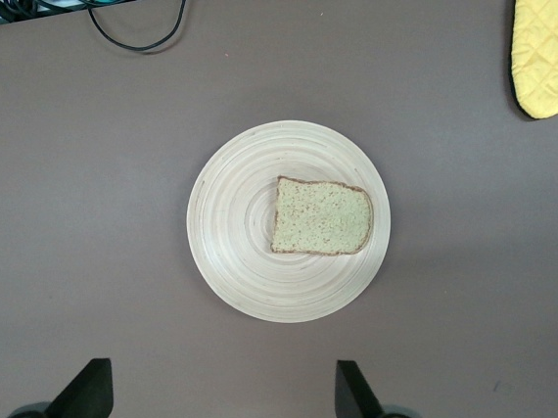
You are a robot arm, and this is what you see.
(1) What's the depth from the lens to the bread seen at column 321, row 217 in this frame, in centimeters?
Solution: 57.2 centimeters
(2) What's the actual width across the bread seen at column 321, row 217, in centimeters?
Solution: 14.5 centimeters
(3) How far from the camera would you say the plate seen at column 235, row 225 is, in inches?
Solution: 23.6 inches
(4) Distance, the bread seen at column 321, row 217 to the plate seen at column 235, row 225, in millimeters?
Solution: 134 millimeters
